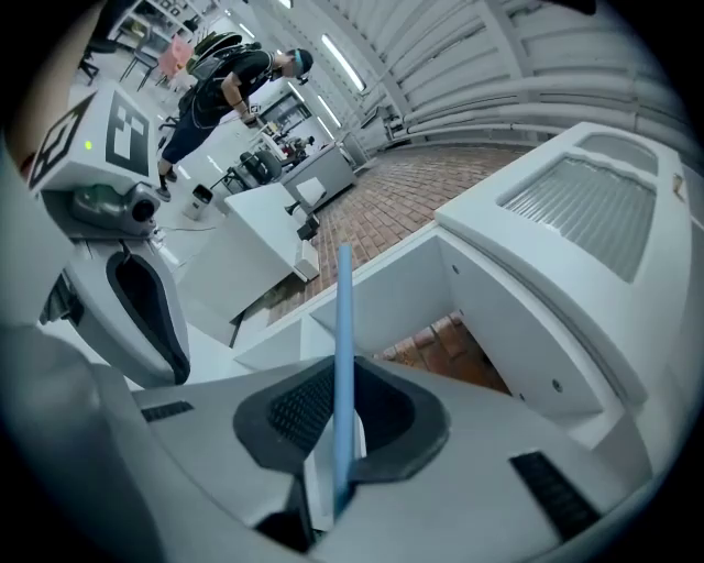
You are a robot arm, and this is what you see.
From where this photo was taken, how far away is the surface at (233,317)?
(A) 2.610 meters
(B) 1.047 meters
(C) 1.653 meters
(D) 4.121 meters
B

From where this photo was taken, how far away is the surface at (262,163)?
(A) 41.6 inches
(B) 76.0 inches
B

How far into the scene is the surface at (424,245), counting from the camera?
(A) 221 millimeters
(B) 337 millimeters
A

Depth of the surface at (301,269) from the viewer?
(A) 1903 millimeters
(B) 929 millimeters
B

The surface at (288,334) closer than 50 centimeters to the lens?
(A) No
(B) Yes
B

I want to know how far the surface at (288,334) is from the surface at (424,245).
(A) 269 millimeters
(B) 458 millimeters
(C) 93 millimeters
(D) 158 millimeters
A

